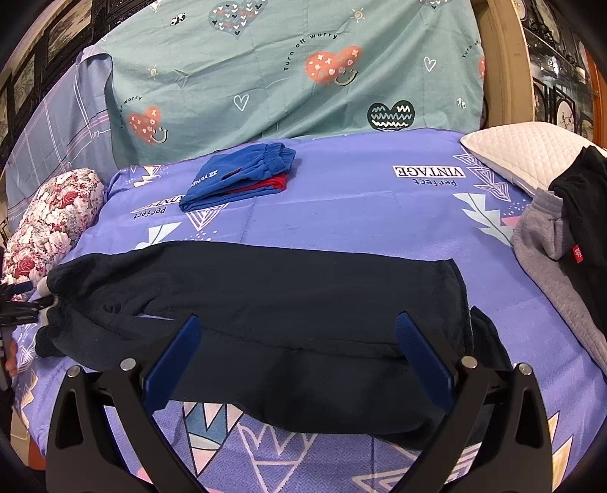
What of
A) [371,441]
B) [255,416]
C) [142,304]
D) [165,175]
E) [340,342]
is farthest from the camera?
[165,175]

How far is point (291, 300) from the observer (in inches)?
8.65

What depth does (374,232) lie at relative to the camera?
0.31 meters

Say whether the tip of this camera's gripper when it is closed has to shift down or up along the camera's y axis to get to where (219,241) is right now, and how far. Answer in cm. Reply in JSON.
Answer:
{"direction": "up", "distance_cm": 4.7}

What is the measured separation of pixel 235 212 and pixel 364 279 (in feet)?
0.85

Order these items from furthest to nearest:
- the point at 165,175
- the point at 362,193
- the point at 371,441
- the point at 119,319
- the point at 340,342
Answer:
the point at 165,175
the point at 362,193
the point at 119,319
the point at 340,342
the point at 371,441

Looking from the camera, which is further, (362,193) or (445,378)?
(362,193)

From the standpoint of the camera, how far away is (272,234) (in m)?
0.33

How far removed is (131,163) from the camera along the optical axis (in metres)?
0.65

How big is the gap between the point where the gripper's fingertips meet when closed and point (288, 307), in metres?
0.09

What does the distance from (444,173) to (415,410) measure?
45.4cm

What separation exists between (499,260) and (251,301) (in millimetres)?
311

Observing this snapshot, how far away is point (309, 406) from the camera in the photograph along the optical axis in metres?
0.14

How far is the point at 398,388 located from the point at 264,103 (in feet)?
2.13

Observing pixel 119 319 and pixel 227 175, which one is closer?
pixel 119 319

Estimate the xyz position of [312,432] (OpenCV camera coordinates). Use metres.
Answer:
(0.007, 0.122, 0.120)

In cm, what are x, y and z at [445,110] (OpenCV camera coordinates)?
(43.9, -41.6, 51.7)

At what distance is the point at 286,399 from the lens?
14.2cm

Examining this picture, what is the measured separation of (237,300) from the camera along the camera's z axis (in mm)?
227

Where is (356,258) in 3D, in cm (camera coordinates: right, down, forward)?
(6.2, 1.1, 25.8)

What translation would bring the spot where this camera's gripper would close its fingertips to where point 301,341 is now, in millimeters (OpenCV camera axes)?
(-1, 40, 54)

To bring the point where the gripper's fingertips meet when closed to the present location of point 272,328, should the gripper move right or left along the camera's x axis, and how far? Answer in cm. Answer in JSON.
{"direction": "left", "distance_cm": 2.6}

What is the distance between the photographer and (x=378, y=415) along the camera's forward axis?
0.12 meters

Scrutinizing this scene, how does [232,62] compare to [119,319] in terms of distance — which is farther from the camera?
[232,62]

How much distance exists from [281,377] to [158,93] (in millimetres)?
768

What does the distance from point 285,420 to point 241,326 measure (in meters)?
0.10

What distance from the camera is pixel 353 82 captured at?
501 millimetres
